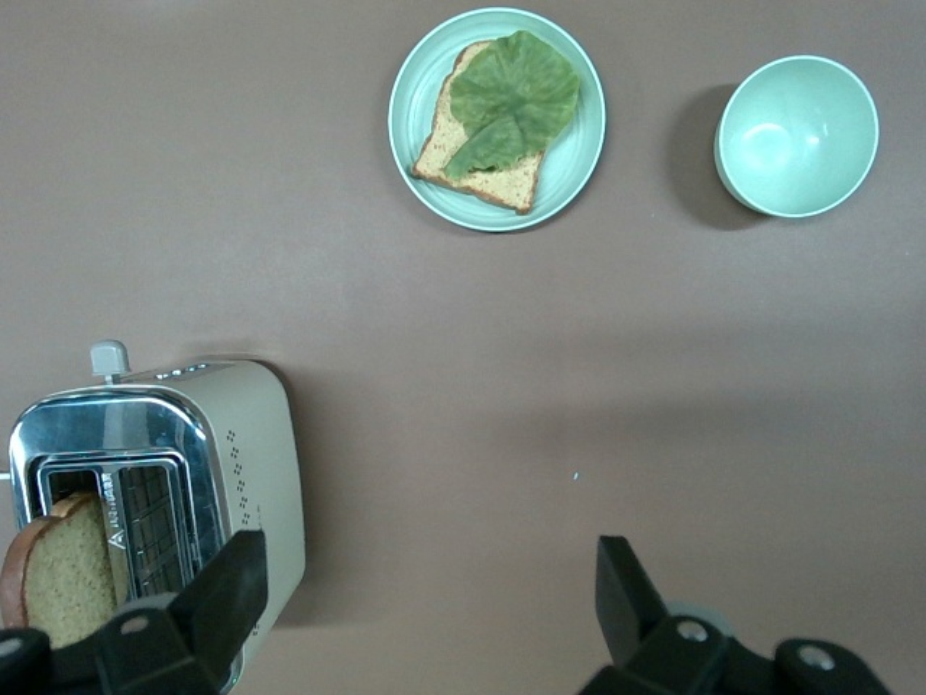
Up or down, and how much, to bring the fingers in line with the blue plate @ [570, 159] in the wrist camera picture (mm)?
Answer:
up by 212 mm
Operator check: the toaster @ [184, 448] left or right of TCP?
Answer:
left
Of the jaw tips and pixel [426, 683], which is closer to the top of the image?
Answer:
the jaw tips
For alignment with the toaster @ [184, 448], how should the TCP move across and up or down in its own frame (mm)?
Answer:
left by 190 mm, then down by 24 mm
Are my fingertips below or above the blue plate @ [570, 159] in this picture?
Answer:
below
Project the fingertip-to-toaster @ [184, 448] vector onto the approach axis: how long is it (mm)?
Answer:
227 mm
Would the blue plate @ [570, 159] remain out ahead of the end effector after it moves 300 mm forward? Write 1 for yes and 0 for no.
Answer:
1
